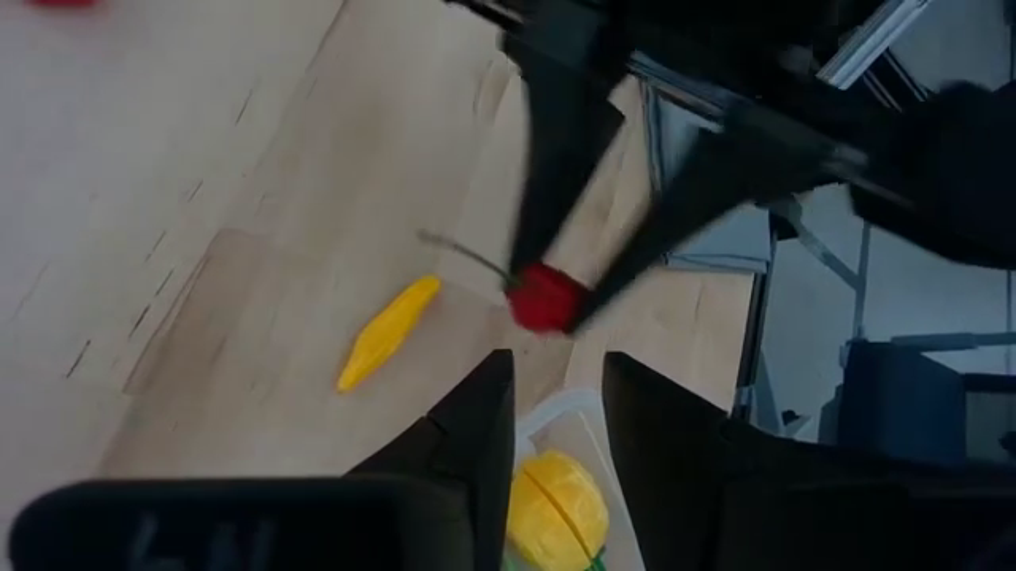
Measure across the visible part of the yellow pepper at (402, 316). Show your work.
Real size ≈ 6.6 cm
Edges: (337, 382), (439, 280)
Size in the image = √((439 - 337)² + (382 - 280)²) = 144 px
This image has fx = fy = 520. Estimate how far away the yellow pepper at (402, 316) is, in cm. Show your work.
Depth = focal length · real size / size in the image = 520 · 6.6 / 144 = 23.8 cm
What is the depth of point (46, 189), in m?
0.181
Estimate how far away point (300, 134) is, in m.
0.230
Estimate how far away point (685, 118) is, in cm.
34.4
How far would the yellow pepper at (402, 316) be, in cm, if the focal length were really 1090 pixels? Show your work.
Depth = focal length · real size / size in the image = 1090 · 6.6 / 144 = 50.0 cm
